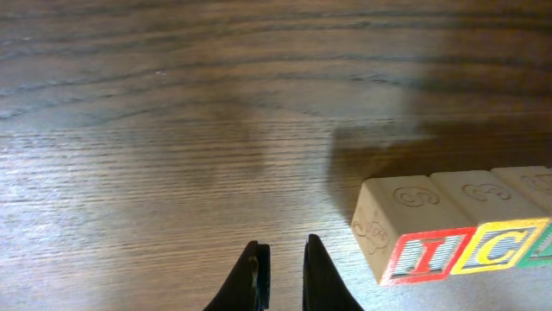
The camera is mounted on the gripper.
**Pixel (x=366, y=248) farther than pixel (x=40, y=170) by in inches? Tell me briefly.**
Relative to pixel (x=40, y=170), pixel (x=366, y=248) is further back by 0.9 inches.

**Pixel (x=291, y=263) farther than pixel (x=103, y=204) by in inches? Tell me briefly.**
Relative to pixel (x=103, y=204), pixel (x=291, y=263) is further back by 1.4 inches.

**Pixel (x=451, y=249) farther than pixel (x=311, y=298) by in inches? Tell me briefly.**
Relative to pixel (x=311, y=298), pixel (x=451, y=249) is further back by 1.4 inches.

